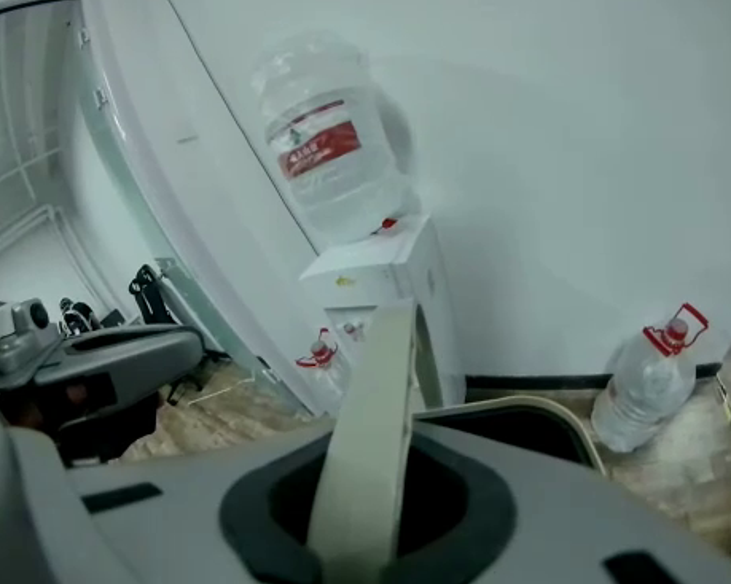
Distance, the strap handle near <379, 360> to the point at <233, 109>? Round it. 91 cm
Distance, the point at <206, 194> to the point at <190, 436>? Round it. 166 cm
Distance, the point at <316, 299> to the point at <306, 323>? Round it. 52 cm
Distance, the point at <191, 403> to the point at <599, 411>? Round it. 261 cm
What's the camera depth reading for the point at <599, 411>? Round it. 55 cm
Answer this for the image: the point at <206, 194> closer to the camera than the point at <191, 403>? yes
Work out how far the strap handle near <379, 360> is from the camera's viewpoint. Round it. 10 cm
